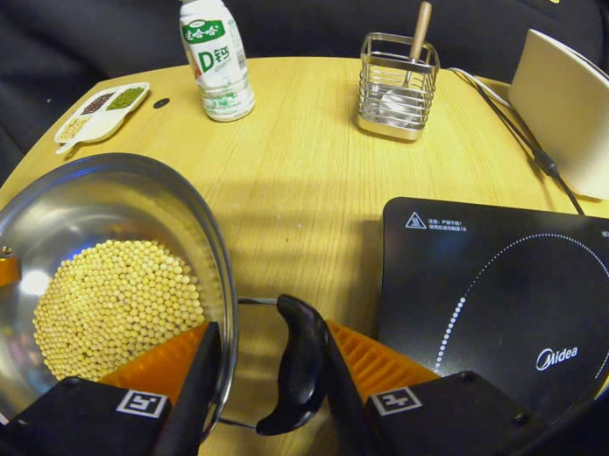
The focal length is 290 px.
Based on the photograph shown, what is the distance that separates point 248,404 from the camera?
16.3 cm

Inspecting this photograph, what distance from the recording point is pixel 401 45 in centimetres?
46.6

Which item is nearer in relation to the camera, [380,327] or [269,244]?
[380,327]

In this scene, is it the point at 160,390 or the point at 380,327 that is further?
the point at 380,327

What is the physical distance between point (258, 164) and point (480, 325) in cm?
26.3

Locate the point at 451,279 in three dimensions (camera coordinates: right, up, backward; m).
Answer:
(0.091, -0.037, -0.153)

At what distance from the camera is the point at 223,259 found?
0.123 m

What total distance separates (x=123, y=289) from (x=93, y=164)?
4.43 inches

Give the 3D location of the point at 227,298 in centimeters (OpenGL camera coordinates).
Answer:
(-3.3, -3.5, -11.7)

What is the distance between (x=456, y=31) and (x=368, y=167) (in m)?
0.509

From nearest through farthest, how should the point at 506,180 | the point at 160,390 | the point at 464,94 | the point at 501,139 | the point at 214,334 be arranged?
the point at 160,390 → the point at 214,334 → the point at 506,180 → the point at 501,139 → the point at 464,94

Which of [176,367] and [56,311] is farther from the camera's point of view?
[56,311]

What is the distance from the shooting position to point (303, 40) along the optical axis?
477 millimetres

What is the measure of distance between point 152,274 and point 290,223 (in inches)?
4.97

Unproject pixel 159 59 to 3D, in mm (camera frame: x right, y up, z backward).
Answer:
(-325, 441, -476)

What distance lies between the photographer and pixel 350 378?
0.292 feet

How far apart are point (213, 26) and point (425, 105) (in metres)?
0.244

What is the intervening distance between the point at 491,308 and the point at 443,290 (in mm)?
38

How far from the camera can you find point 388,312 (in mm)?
147

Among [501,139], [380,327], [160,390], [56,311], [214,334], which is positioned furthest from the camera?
[501,139]

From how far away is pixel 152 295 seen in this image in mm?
179

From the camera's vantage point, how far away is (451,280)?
6.01 inches

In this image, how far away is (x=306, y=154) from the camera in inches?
11.61
